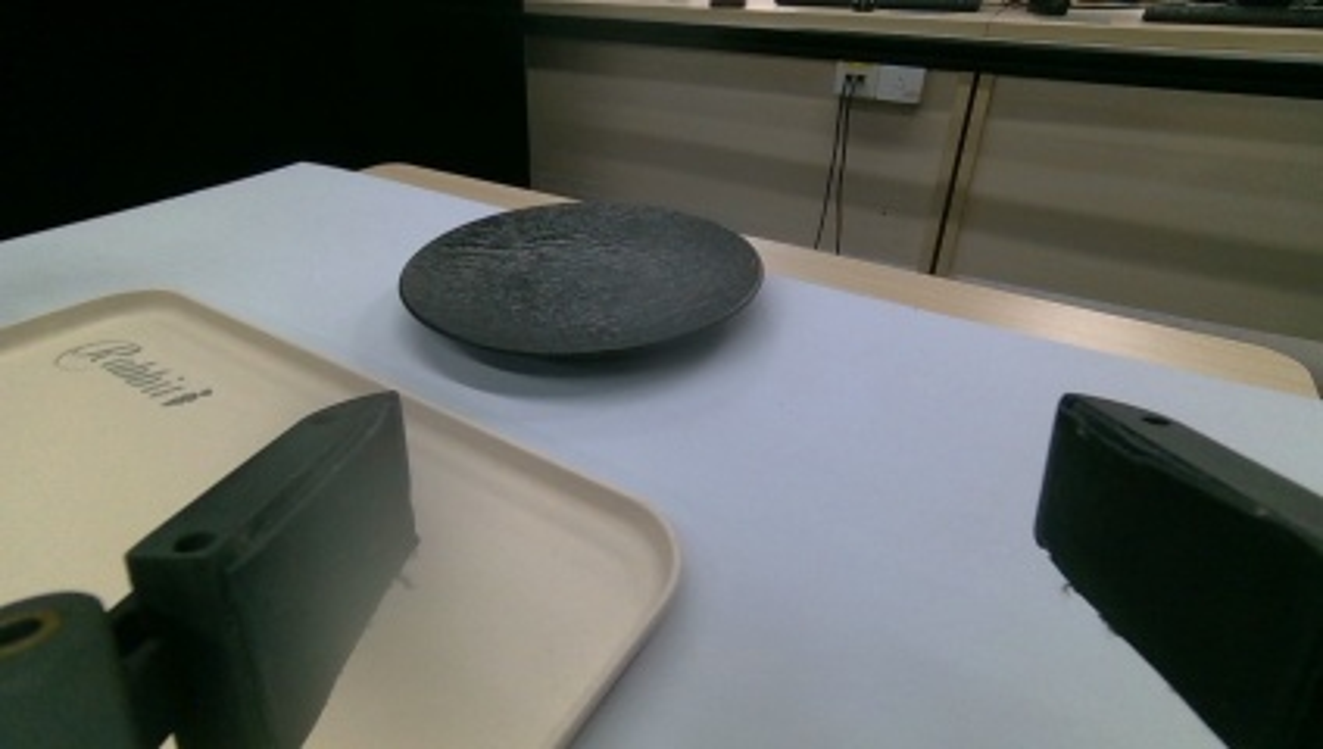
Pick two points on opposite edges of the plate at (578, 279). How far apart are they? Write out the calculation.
True size ≈ 20.2 cm
Edges: (400, 280), (759, 280)
Size in the image = 759 − 400 = 359 px
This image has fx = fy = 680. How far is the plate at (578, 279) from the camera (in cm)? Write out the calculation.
Depth = focal length × true size / size in the image = 680 × 20.2 / 359 = 38.3 cm
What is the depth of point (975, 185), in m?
1.36
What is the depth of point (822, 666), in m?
0.20
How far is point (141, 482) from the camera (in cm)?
26.5
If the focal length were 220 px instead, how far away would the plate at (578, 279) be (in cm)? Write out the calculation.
Depth = focal length × true size / size in the image = 220 × 20.2 / 359 = 12.4 cm
